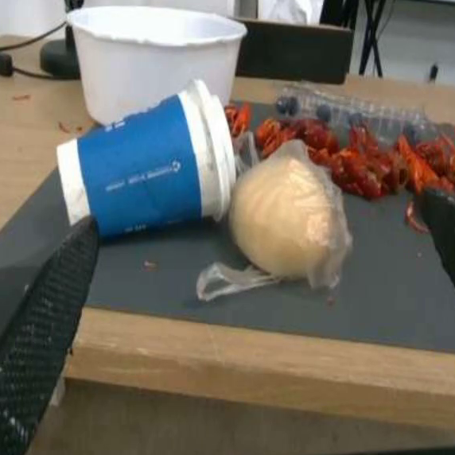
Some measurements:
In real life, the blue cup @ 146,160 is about 12.5 centimetres long.
